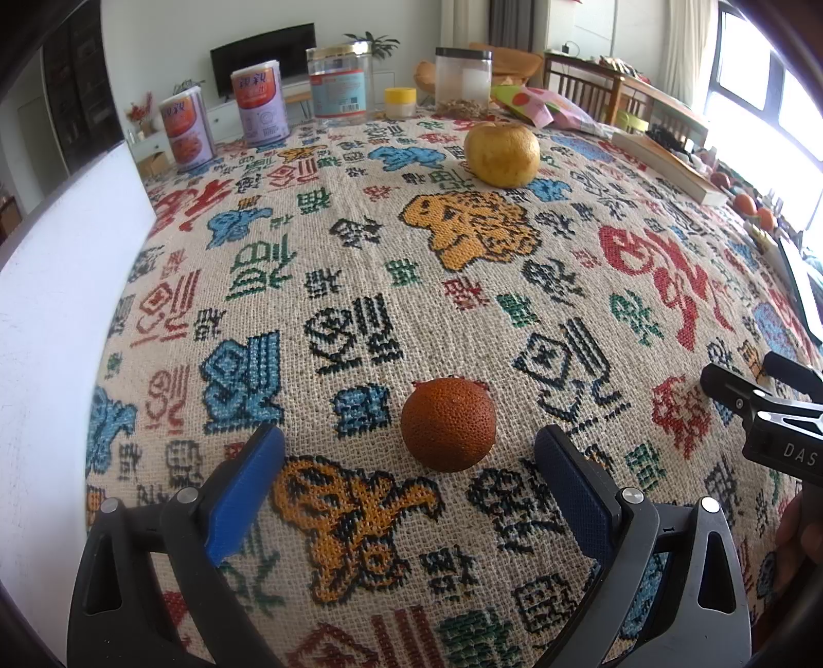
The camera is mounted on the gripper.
Query: What's the 3D distance the orange at (x=449, y=425) to the yellow fruit at (x=503, y=153)?
Result: About 8.3 inches.
Query: The jars and the orange: which one is nearer to the camera?
Result: The orange.
Query: Quick check: width of the orange?
Result: About 1.2 inches.
Query: What's the depth of the yellow fruit in this frame?
Result: About 8.0 inches.
